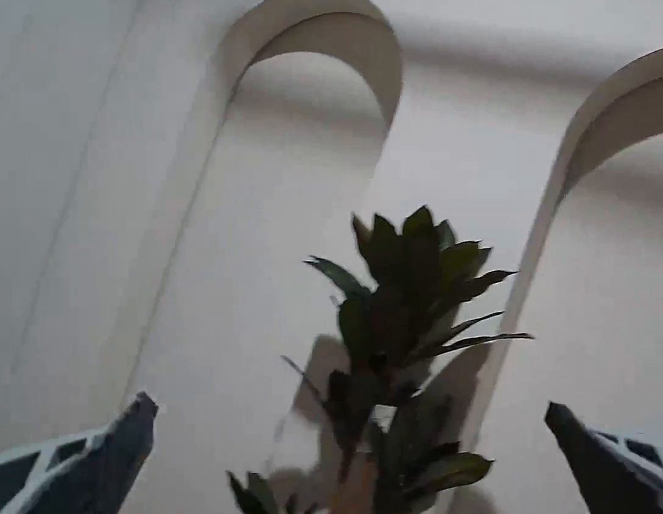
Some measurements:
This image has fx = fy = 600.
Give an estimate of the distance between pixel (374, 207) and pixel (383, 226). [meters] A rough figure will do. Number only.
Answer:
0.4
what is distance of pixel (416, 145) to the camera
[meters] A rough figure will do. Number only.
Answer:
1.7
Answer this for the image: pixel (54, 60) closer to the camera than pixel (457, 374)? (yes/no)
Answer:
no
So how far away from us is pixel (383, 226) in this picture, in meters? A rough figure will do. Number only.
Answer:
1.3
From pixel (290, 88), how far is pixel (416, 145), in meters? A rough figure will do. Number only.
Answer:
0.7
Which is the more distant of pixel (624, 257) and pixel (290, 88)?
Answer:
pixel (290, 88)
How far from pixel (54, 60) is pixel (624, 257), in meters? A rough figure will do. Number only.
Answer:
2.0
